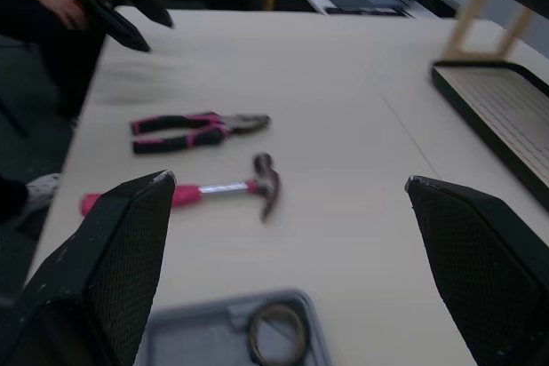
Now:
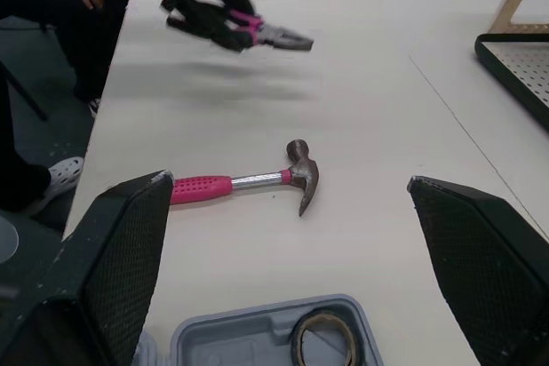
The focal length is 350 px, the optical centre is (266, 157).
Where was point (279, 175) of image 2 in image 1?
[244, 185]
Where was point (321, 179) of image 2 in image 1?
[283, 189]
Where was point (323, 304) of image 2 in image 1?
[277, 297]
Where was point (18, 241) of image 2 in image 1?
out of view
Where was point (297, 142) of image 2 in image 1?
[261, 156]
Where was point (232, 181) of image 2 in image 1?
[201, 191]
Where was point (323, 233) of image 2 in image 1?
[282, 236]
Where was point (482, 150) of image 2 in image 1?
[430, 164]
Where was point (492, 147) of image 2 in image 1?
[439, 161]
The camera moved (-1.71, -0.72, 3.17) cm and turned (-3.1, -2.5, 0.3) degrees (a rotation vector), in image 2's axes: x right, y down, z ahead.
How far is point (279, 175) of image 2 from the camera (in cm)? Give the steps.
In image 1: (244, 185)
Lens distortion: small
Corrected for the turn = (244, 185) rotated by (3.1, 2.5, -0.3) degrees = (259, 166)
Disparity in x = 259 - 279 = -20 px
Pixels from centre = 259 - 266 = -7 px
Depth = (focal length * move right - pixels from centre * move ahead) / disparity = (350 * (-1.71) - (-7) * 3.17) / (-20) = (-598.5 - (-22.19)) / (-20) = -576.31 / (-20) = 28.8 cm
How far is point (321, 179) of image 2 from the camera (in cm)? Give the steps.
In image 1: (283, 189)
Lens distortion: small
Corrected for the turn = (283, 189) rotated by (3.1, 2.5, -0.3) degrees = (298, 170)
Disparity in x = 298 - 321 = -23 px
Pixels from centre = 298 - 266 = 32 px
Depth = (focal length * move right - pixels from centre * move ahead) / disparity = (350 * (-1.71) - 32 * 3.17) / (-23) = (-598.5 - 101.44) / (-23) = -699.94 / (-23) = 30.4 cm
